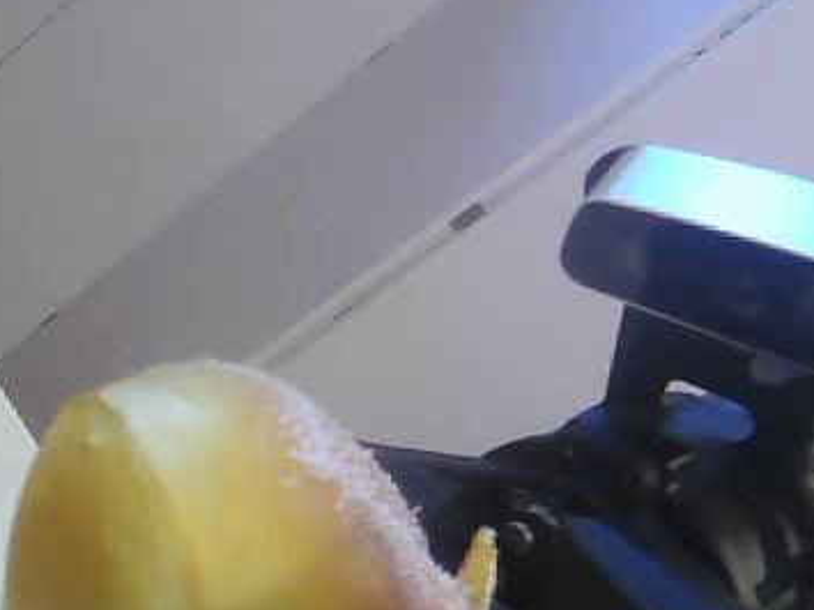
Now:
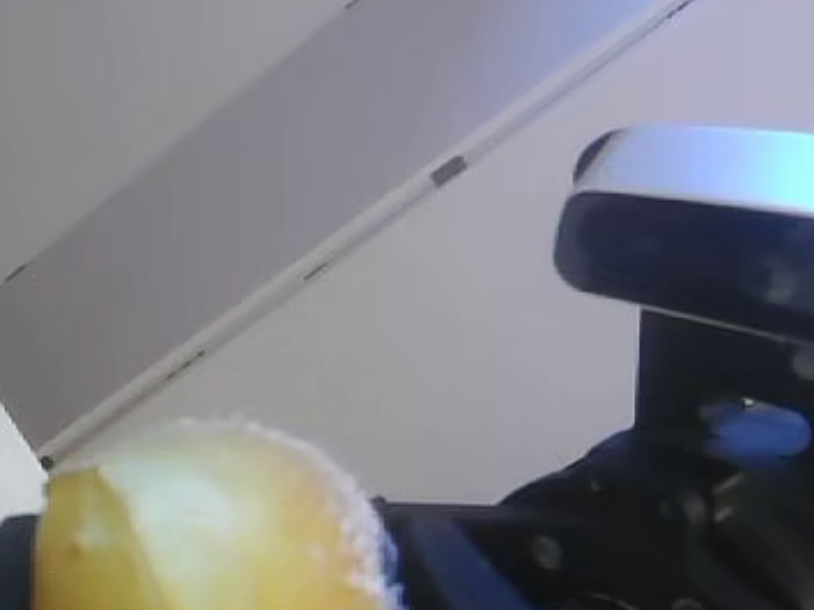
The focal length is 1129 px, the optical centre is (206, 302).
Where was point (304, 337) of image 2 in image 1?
[328, 380]
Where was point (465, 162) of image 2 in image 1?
[483, 209]
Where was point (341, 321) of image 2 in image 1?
[364, 364]
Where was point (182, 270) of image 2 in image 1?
[210, 316]
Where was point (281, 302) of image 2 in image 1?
[306, 346]
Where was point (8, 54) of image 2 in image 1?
[41, 109]
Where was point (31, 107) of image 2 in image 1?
[63, 159]
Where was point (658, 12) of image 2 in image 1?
[669, 63]
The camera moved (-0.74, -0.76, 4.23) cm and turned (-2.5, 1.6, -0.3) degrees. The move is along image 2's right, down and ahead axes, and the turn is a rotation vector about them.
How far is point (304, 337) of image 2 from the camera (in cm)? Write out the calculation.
In image 1: (328, 380)
Lens distortion: small
With the camera's turn undone = (328, 380) rotated by (2.5, -1.6, 0.3) degrees = (296, 331)
Disparity in x = 296 − 304 = -8 px, too small to triangulate
Depth by eye ≈ 139.2 cm
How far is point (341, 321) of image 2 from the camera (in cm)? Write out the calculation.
In image 1: (364, 364)
Lens distortion: small
With the camera's turn undone = (364, 364) rotated by (2.5, -1.6, 0.3) degrees = (332, 315)
Disparity in x = 332 − 341 = -9 px, too small to triangulate
Depth by eye ≈ 137.6 cm
